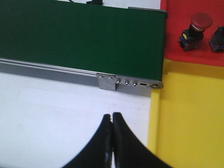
Input: How far away does the yellow tray @ (x=190, y=116) sit from the point where this was shot? Give it in cm. Number only.
Output: 32.2
Input: How far away does the white counter @ (x=52, y=116) sit from the point where this was shot? Give it in cm. Number only.
Output: 33.4
Input: How far away does the green belt @ (x=81, y=38) sit from the point where this was shot? Give it in cm. Number only.
Output: 31.8
Input: How far away does the surface at (x=83, y=9) sit from the point where this was shot? Give it in cm. Number only.
Output: 34.6
Input: How far away does the surface at (x=220, y=21) sit from the point where this was shot? Give it in cm. Number only.
Output: 41.0
Input: How far away does the red tray @ (x=182, y=52) sit from the point where this was shot? Give it in cm. Number only.
Output: 37.6
Input: What's the spatial distance between the green belt @ (x=81, y=38) and the white counter @ (x=52, y=116)? Give it in cm. Number only.
Output: 15.6
